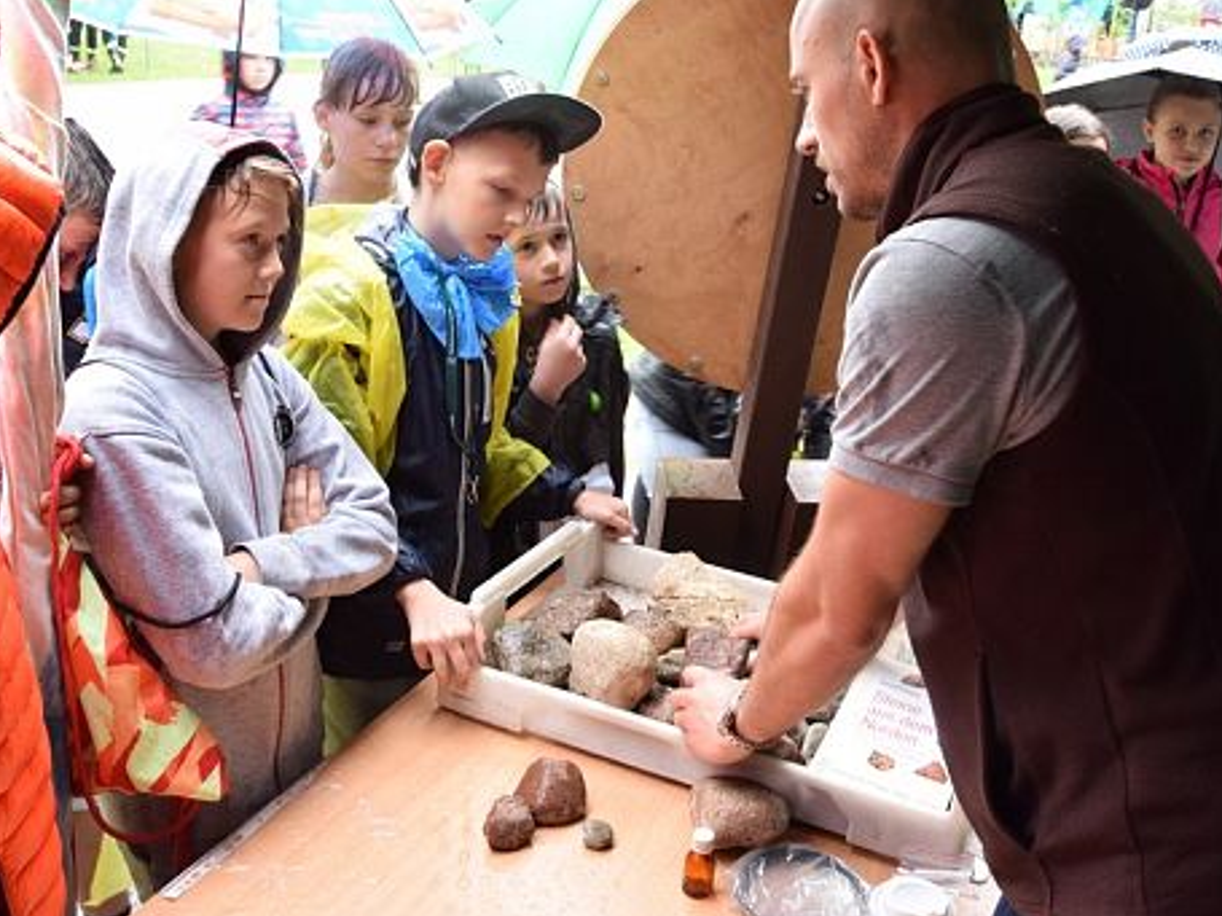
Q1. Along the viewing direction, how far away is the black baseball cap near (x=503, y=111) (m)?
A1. 2.33m from the camera.

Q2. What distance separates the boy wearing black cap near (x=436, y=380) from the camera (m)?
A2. About 2.31m from the camera.

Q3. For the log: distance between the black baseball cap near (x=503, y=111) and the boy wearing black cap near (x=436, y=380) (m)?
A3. 0.38m or so.

